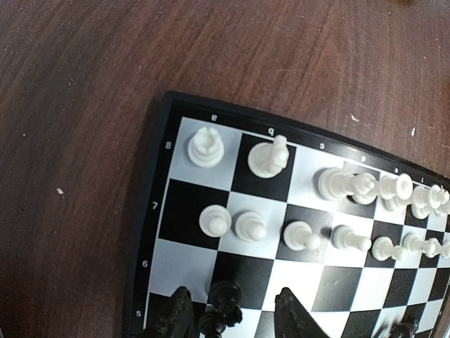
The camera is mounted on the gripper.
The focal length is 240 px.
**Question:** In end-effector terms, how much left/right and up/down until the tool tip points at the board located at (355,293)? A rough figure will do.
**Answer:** 79 millimetres right, 36 millimetres down

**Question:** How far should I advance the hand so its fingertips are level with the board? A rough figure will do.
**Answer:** 22 millimetres

